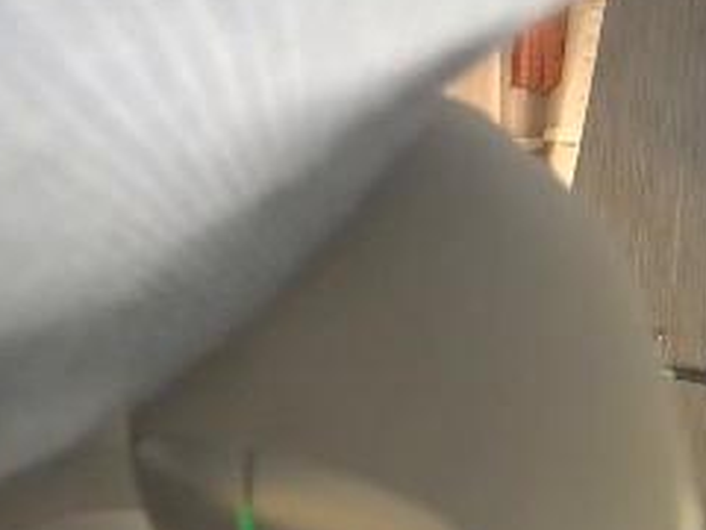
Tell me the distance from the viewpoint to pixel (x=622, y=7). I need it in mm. around 2210 millimeters
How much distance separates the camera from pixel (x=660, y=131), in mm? around 2203 millimeters
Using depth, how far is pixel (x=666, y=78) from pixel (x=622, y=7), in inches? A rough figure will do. around 9 inches
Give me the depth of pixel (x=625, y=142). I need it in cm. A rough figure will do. around 226 centimeters
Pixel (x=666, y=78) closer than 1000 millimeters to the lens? nope
